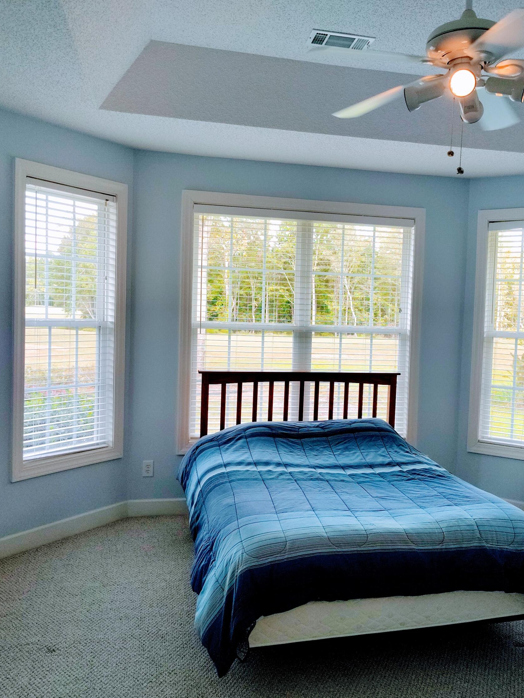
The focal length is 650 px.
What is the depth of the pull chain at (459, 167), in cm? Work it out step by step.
Edges: (461, 117), (460, 175)
Real span ≈ 23.3 cm
Span in the image = √((461 - 460)² + (175 - 117)²) = 58 px
Distance from the camera = focal length × real span / span in the image = 650 × 23.3 / 58 = 261.1 cm
